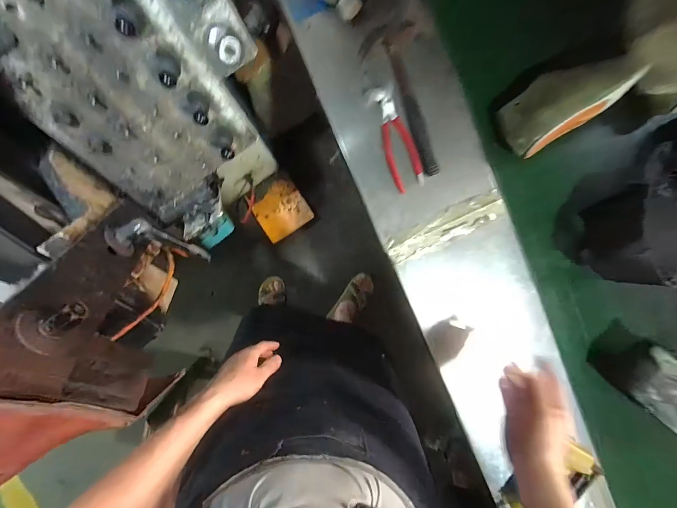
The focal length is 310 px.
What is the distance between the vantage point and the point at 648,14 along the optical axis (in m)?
0.180

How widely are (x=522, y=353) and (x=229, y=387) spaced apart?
1.726 ft

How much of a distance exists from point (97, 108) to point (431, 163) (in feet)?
1.662

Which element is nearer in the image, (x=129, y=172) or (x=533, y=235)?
(x=129, y=172)

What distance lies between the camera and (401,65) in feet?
1.713

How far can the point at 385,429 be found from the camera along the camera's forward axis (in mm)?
497

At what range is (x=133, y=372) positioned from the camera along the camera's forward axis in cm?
34.7

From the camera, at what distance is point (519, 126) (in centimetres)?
54.5

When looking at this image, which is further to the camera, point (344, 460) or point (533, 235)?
point (533, 235)

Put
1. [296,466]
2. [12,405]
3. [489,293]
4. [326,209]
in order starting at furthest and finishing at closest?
[326,209]
[489,293]
[296,466]
[12,405]

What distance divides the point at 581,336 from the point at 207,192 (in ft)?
2.596

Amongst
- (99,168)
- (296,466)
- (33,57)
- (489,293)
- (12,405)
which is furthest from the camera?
(489,293)

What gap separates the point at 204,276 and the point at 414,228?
91.4 cm

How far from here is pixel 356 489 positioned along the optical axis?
1.070 ft

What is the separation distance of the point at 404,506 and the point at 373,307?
35.66 inches

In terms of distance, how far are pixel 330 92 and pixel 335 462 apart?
1.726 ft

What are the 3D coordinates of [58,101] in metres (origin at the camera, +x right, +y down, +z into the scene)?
(-0.376, -0.205, 0.421)

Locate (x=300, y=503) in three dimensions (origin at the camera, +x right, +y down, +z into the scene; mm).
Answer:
(-38, 248, 312)

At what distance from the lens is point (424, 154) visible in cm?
52.5

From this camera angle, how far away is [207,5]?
426 millimetres

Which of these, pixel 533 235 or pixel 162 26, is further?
pixel 533 235

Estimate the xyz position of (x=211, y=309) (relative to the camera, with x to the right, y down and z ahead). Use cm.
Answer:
(-49.5, 21.6, 122.5)

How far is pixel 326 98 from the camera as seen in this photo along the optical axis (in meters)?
0.517
